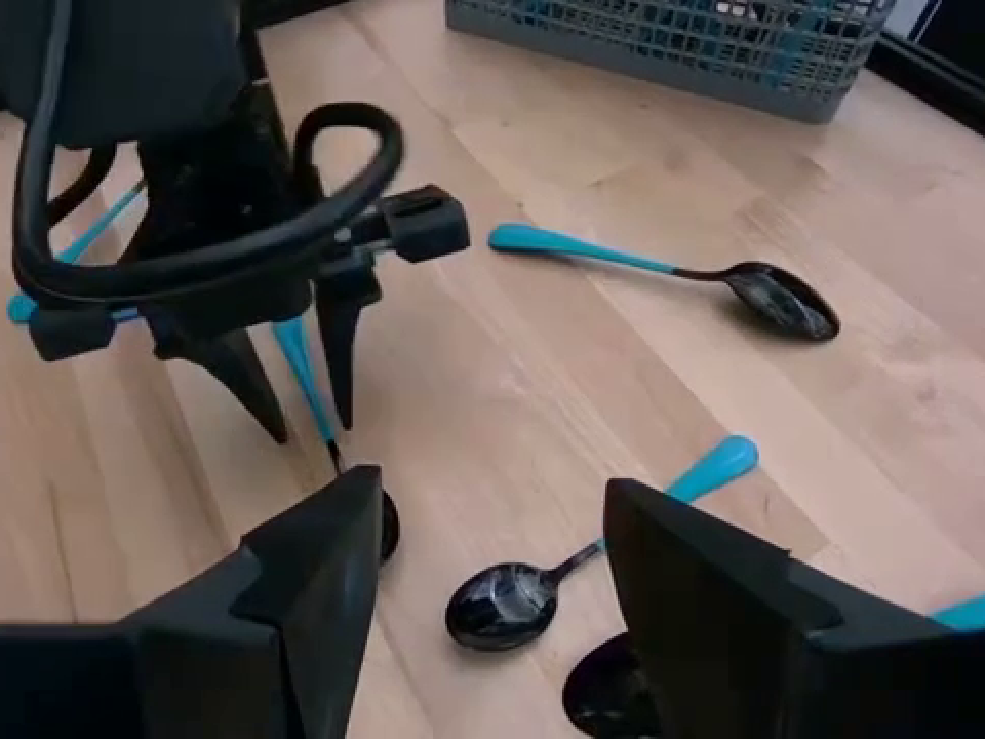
The spoon @ [782, 298] closer than 400 millimeters to the fingertips?
Yep.
What's the remaining forward stroke to the light-blue handle @ [511, 237]? Measure in mm. Leave out the unit.
306
In order to align with the light-blue handle @ [511, 237], should the arm translate left or right?
right
